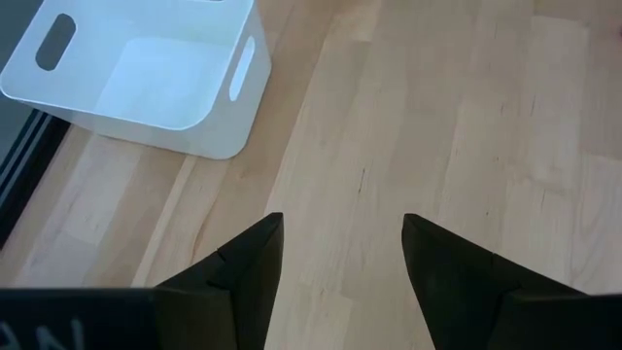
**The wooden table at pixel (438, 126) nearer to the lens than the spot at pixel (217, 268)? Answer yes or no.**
no

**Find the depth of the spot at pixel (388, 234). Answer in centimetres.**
roughly 25.6 cm

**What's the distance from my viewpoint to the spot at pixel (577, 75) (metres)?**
roughly 0.275 m

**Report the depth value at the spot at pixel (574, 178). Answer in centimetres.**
roughly 24.9 cm

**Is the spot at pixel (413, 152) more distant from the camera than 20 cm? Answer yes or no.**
yes

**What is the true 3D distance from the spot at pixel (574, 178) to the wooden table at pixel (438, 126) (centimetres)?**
roughly 11.2 cm

